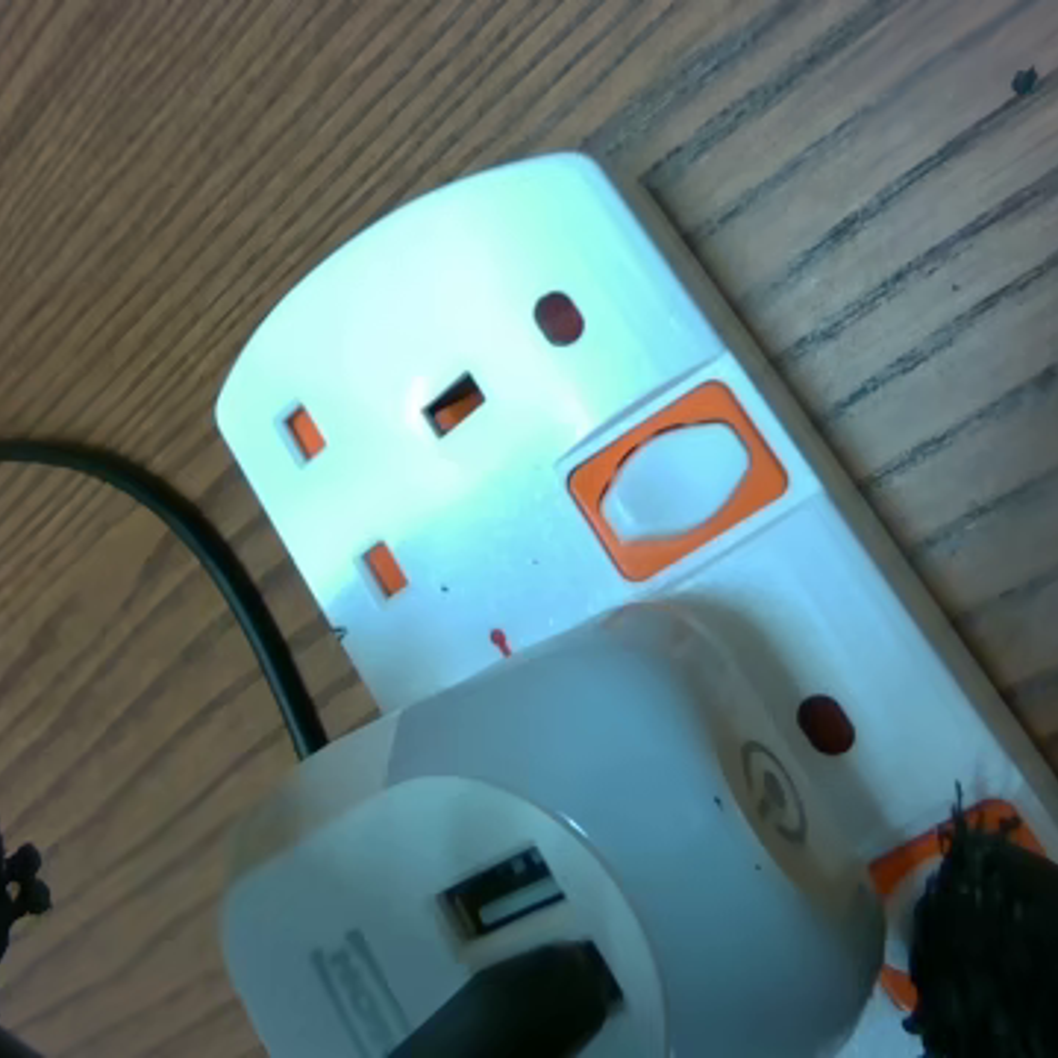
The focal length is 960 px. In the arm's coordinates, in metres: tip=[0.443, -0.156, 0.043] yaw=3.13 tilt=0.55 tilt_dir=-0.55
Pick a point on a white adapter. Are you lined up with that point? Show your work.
White adapter: pixel (615, 680)
Where the gripper would land: (471, 874)
Error right in the picture ≈ 0.015 m
Error up in the picture ≈ 0.022 m
Picture right, in the arm's axes = (cos(yaw), sin(yaw)) = (cos(3.13), sin(3.13)) = (-1.000, 0.012)
Picture up, in the arm's axes = (-sin(yaw), cos(yaw)) = (-0.012, -1.000)
Move = error right × picture right + error up × picture up = 0.015 × (-1.000, 0.012) + 0.022 × (-0.012, -1.000) = (-0.015, -0.022) m
Target = tip + move = (0.443, -0.156) + (-0.015, -0.022) = (0.428, -0.178) m
Length of the move = √((-0.015)² + (-0.022)²) = 0.027 m
Lined up (within 0.02 m)? 0.027 ≥ 0.02, so no
